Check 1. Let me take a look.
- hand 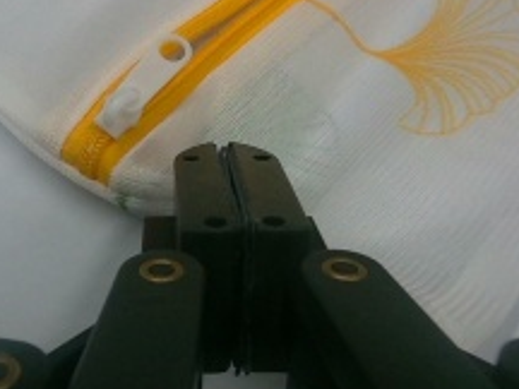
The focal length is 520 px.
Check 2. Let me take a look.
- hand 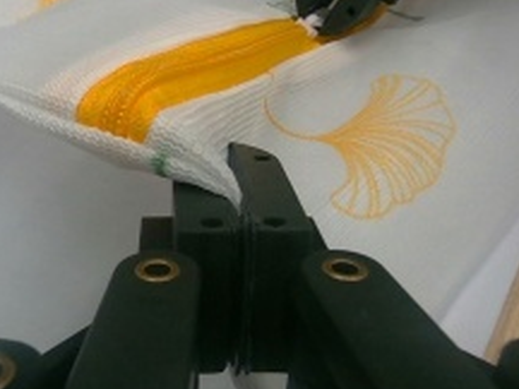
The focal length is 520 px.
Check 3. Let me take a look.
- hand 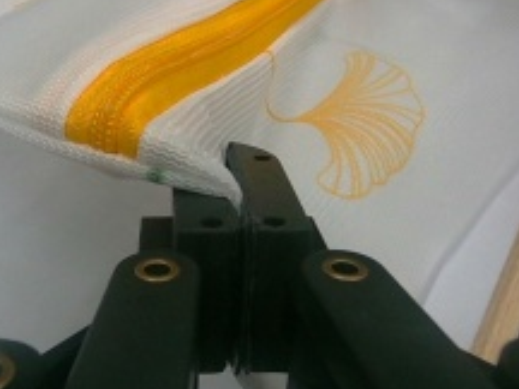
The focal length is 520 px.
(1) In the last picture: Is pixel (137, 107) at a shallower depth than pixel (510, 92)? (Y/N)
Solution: Y.
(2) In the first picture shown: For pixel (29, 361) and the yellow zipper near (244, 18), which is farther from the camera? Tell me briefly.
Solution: The yellow zipper near (244, 18) is deeper.
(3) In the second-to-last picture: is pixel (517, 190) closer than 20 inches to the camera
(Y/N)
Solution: Y.
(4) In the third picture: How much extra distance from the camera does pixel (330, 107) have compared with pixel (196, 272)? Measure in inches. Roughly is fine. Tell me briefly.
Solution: by 4 inches
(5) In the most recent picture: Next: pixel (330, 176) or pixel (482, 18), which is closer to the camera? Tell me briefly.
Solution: Should be pixel (330, 176).
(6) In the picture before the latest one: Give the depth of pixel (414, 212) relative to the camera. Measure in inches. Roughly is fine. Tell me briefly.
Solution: I'd estimate 6 inches.
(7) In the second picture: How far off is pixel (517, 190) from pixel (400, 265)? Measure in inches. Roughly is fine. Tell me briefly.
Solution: Approximately 2 inches.
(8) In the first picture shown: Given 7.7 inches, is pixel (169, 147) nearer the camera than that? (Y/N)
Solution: Y.
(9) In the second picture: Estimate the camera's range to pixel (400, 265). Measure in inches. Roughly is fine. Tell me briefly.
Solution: That's 6 inches.
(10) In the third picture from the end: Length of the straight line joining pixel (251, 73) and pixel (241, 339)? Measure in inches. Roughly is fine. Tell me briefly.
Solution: The distance is about 3 inches.
